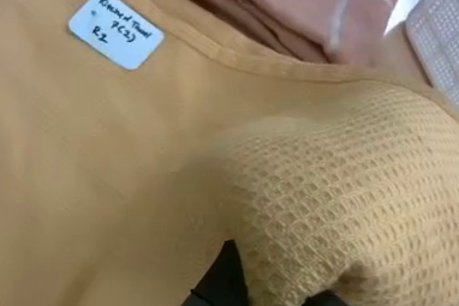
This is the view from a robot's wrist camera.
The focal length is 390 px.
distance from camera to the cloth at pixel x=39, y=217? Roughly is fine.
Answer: It's 20 centimeters away.
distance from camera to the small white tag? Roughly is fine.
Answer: It's 24 centimeters away.
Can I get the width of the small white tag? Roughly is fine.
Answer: About 5 centimeters.
